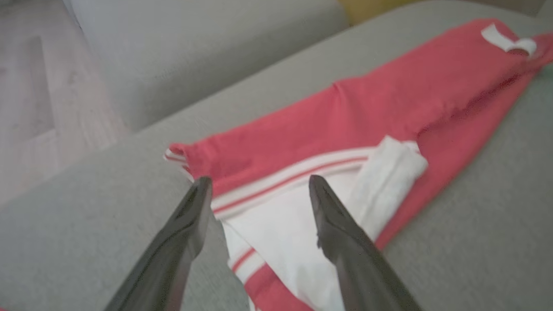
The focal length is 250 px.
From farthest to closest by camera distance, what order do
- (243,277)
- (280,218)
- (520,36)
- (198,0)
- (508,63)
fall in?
(198,0) > (520,36) > (508,63) > (280,218) > (243,277)

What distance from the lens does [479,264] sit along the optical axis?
161 millimetres

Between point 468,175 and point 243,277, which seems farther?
point 468,175

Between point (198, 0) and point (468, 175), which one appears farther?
point (198, 0)

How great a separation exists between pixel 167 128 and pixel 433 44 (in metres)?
0.330

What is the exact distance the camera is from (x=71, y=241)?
18.4 cm

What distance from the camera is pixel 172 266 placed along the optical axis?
0.213 ft

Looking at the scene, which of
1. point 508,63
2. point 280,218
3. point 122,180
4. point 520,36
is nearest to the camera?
point 280,218

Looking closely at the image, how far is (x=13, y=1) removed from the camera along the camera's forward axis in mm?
2112

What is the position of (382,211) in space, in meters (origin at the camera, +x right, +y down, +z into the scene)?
(0.068, 0.036, 0.164)

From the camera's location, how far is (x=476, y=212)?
0.182 m

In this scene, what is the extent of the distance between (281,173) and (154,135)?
16.5 cm

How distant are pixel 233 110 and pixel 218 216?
14.6cm

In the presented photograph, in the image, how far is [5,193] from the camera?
66.9cm

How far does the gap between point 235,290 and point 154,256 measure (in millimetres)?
106

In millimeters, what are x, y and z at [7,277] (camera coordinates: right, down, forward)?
(-208, 95, 167)

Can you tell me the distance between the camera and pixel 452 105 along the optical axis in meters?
0.223

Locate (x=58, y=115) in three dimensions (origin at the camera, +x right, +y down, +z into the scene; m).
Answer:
(-0.852, -0.160, 0.907)

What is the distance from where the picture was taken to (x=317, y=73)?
0.321 m

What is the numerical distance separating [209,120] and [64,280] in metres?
0.190

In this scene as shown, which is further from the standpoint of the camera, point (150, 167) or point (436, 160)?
point (150, 167)

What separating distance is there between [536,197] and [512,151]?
0.044 m

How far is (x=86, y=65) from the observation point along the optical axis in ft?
3.776
